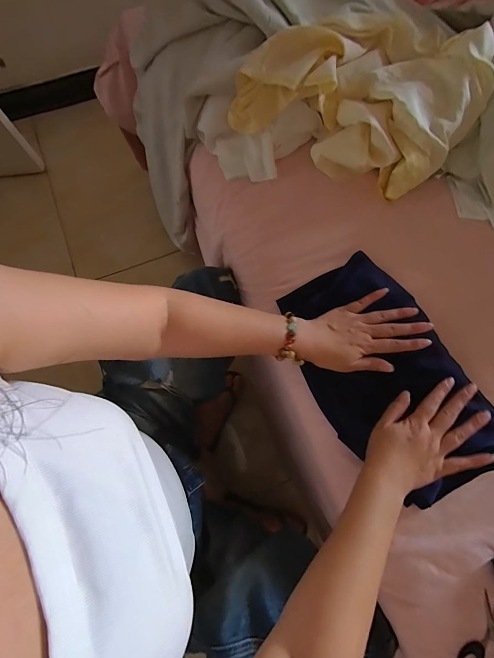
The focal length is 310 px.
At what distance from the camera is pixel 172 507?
1.151 feet

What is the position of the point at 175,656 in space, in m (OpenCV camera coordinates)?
(-0.048, 0.225, 0.210)

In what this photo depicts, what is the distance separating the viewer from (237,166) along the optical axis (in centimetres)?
51.8

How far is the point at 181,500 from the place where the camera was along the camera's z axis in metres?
0.369

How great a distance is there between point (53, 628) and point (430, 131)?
1.994 feet

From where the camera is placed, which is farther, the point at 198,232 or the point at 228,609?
the point at 198,232

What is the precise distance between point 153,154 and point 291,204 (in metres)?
0.299

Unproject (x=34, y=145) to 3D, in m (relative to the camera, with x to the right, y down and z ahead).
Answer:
(-0.524, -0.453, 0.818)

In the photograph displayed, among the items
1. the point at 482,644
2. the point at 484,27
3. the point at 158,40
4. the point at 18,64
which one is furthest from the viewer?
the point at 18,64

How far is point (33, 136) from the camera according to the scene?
2.648 feet

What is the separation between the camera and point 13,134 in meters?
0.778

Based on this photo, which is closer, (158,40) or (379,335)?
(379,335)

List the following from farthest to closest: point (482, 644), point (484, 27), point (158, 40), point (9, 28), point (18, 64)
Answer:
point (18, 64), point (9, 28), point (158, 40), point (484, 27), point (482, 644)

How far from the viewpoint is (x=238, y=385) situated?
86.2cm

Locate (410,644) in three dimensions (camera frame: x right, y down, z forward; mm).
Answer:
(210, 408, 382)

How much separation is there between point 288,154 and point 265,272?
19.8cm

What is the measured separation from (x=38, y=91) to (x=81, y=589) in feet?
3.348

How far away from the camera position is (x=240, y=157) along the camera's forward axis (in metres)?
0.511

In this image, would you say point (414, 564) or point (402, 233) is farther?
point (402, 233)

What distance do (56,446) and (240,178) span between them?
47.0cm

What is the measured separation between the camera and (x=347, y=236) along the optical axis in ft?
1.580

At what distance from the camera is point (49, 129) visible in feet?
2.666

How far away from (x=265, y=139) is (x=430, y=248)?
30.5 centimetres
